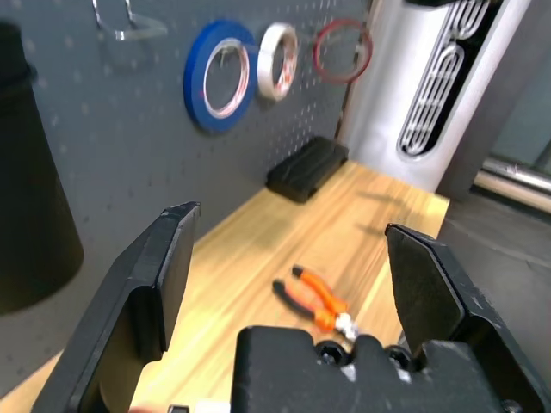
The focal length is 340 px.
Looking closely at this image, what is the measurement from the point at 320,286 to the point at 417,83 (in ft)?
2.096

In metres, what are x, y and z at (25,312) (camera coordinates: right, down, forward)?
(-0.210, 0.088, 0.288)

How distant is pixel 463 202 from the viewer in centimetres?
175.5

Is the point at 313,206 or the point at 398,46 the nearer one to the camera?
the point at 313,206

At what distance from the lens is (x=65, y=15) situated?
0.737 ft

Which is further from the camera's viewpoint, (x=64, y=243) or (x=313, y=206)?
(x=313, y=206)

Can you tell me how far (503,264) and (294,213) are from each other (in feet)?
4.286

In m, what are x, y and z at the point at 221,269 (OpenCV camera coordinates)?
(-0.067, 0.080, 0.454)

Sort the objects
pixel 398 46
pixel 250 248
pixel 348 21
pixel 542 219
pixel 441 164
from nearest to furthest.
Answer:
pixel 250 248, pixel 348 21, pixel 398 46, pixel 441 164, pixel 542 219

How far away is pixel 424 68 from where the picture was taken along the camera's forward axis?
80.0 cm

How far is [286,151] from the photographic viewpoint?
61.2 centimetres

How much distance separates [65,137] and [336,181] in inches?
18.99

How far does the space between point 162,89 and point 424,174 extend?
0.898m

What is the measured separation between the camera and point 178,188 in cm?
39.4

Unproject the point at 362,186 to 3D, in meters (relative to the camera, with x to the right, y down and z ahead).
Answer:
(0.173, -0.045, 0.646)

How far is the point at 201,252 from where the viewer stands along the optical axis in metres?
0.473

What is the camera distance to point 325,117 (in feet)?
2.353

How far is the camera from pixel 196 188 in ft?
1.392

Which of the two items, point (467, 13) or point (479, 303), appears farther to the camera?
point (467, 13)

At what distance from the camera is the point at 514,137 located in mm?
1716

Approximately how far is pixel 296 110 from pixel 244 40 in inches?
8.79

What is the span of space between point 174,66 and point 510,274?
1568mm

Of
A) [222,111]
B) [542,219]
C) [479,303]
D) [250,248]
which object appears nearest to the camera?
[479,303]
